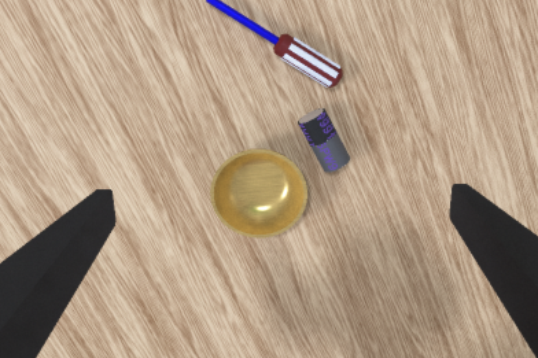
gripper has to go right for the battery?
A. No B. Yes
Answer:
B.
Is the bowl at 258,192 on the gripper's right or left side?
A. right B. left
Answer:
B.
what's the forward distance to the bowl from the fingertips along the gripper's pointing direction
A. 13.8 cm B. 60.0 cm C. 28.8 cm D. 124.9 cm
Answer:
C.
how do i move the hand so it points straight at the screwdriver, left/right and up/down
Report lengths in cm.
Answer:
Right: 0.5 cm / up: 0.7 cm
Align with point 350,152: left or right?
A. left B. right
Answer:
B.
Point 261,70 sits on which side of the fingers, left or right?
A. left B. right
Answer:
A.
